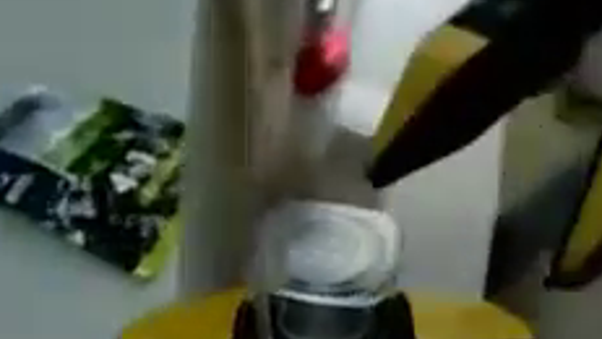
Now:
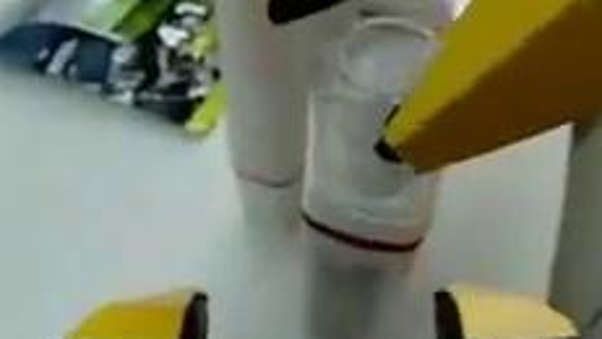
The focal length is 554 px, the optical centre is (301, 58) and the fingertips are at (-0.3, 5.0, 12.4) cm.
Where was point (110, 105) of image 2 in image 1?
[64, 244]
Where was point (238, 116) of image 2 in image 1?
[189, 271]
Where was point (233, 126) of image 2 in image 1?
[184, 281]
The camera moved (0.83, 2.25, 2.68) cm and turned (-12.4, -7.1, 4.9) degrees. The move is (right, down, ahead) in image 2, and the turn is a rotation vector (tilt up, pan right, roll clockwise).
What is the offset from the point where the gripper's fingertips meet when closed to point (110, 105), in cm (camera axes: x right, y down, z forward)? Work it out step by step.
In image 1: (64, 244)
Lens distortion: too large to triangulate
Depth ~ 24.8 cm
Right of the camera ~ -8.9 cm
Down from the camera ~ 2.2 cm
Offset = (right, down, depth) - fingertips = (-8.9, 2.2, 24.8) - (-0.3, 5.0, 12.4) = (-8.6, -2.8, 12.4) cm
Would the fingertips close on that exact spot? no
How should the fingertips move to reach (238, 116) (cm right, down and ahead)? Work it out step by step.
In image 1: (189, 271)
Lens distortion: too large to triangulate
Depth ~ 16.4 cm
Right of the camera = (x - centre x) * depth / focal length = (238 - 301) * 16.4 / 554 = -1.9 cm
Down from the camera = (y - centre y) * depth / focal length = (116 - 58) * 16.4 / 554 = 1.7 cm
Offset = (right, down, depth) - fingertips = (-1.9, 1.7, 16.4) - (-0.3, 5.0, 12.4) = (-1.6, -3.3, 4.0) cm
Would the fingertips close on that exact spot? no
